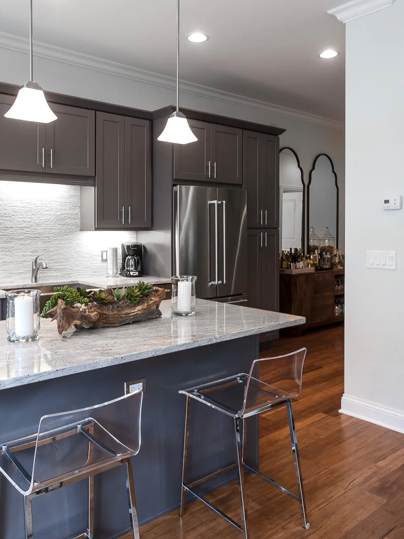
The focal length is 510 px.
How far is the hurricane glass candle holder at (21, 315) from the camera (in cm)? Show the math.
Edge pixels: (23, 289), (23, 342)
Actual size ≈ 20.7 cm
Apparent size = 342 − 289 = 53 px
Depth = focal length × actual size ÷ apparent size = 510 × 20.7 ÷ 53 = 199.2 cm
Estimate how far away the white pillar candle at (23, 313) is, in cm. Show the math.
Edge pixels: (23, 294), (24, 337)
Actual size ≈ 16.6 cm
Apparent size = √((24 − 23)² + (337 − 294)²) = 43 px
Depth = focal length × actual size ÷ apparent size = 510 × 16.6 ÷ 43 = 196.9 cm
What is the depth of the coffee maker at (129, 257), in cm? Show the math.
Edge pixels: (131, 242), (131, 276)
Actual size ≈ 31.9 cm
Apparent size = 276 − 242 = 34 px
Depth = focal length × actual size ÷ apparent size = 510 × 31.9 ÷ 34 = 478.5 cm
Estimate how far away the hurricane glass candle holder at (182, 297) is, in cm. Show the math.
Edge pixels: (184, 275), (184, 315)
Actual size ≈ 20.5 cm
Apparent size = 315 − 275 = 40 px
Depth = focal length × actual size ÷ apparent size = 510 × 20.5 ÷ 40 = 261.4 cm
